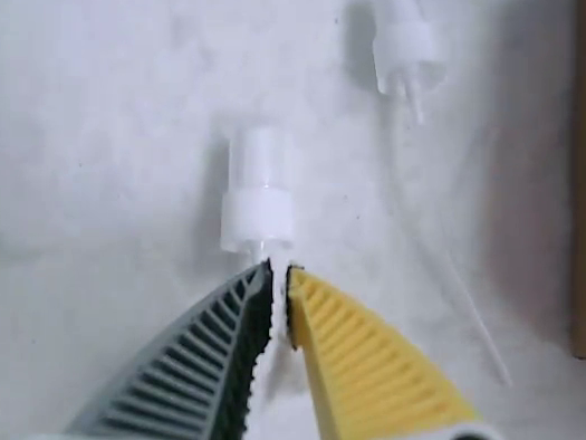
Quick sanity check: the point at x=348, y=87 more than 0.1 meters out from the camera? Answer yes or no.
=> yes
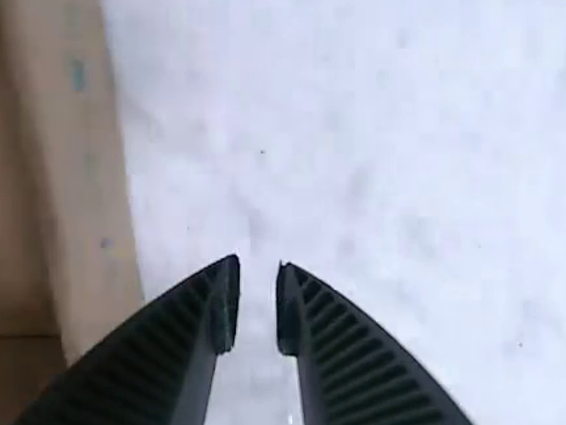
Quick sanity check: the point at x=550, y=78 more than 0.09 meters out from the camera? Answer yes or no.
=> yes
